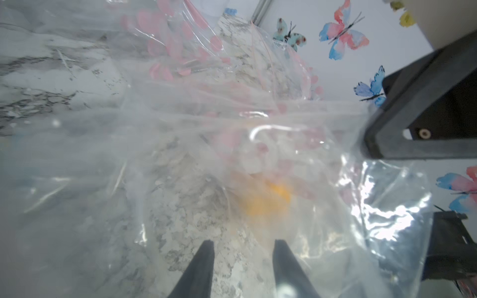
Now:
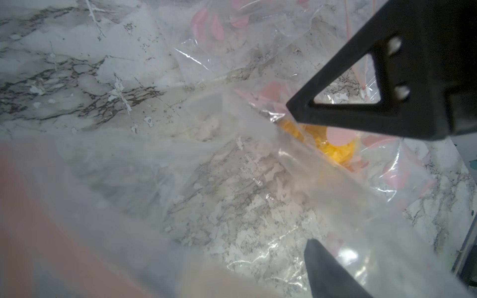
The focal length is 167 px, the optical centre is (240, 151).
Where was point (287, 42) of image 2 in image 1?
[221, 86]
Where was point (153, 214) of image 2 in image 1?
[120, 205]
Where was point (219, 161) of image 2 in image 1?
[175, 164]
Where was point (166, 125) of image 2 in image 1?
[130, 139]
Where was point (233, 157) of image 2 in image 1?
[185, 161]
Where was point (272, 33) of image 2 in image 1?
[209, 80]
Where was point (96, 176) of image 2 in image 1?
[68, 177]
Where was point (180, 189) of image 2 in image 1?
[143, 185]
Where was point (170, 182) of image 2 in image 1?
[134, 180]
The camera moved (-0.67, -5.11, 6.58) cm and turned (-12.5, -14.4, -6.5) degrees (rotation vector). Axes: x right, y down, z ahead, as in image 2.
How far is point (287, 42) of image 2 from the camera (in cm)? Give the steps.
In image 1: (221, 86)
Lens distortion: small, but non-square pixels can throw off triangulation
Estimated depth ~ 25.5 cm
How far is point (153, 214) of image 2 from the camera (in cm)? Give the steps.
In image 1: (120, 205)
Lens distortion: small
With the camera's turn undone = (120, 205) rotated by (12.5, 14.4, 6.5) degrees = (175, 153)
Disparity in y = 153 - 214 = -61 px
Pixels from centre = 153 - 151 = 2 px
Depth = (focal length * move down - pixels from centre * move ahead) / disparity = (167 * (-5.11) - 2 * 6.58) / (-61) = (-853.37 - 13.16) / (-61) = -866.53 / (-61) = 14.2 cm
